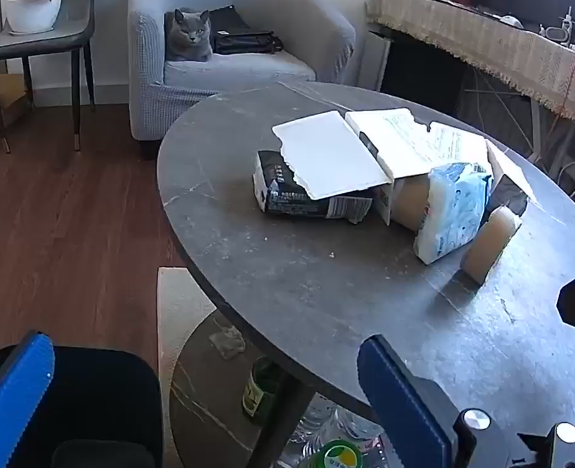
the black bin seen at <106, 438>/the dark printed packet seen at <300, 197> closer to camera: the dark printed packet
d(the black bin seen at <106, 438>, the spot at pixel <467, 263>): 23.5 inches
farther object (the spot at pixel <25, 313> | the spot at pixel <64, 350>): the spot at pixel <25, 313>
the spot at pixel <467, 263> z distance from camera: 8.8 inches
